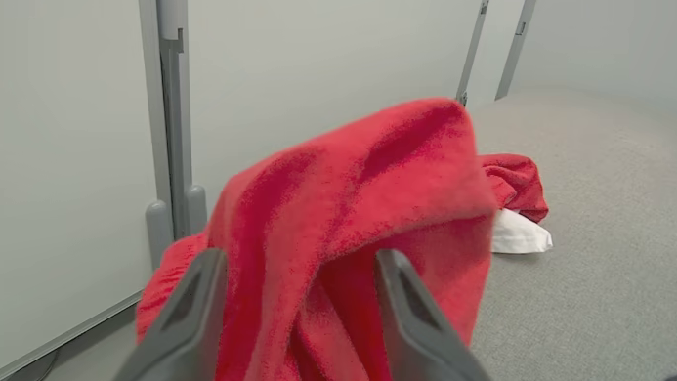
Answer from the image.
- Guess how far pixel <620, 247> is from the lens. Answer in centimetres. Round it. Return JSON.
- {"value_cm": 55}
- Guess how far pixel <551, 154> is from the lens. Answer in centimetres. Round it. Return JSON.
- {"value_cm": 77}
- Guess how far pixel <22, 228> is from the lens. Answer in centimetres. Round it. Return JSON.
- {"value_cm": 59}
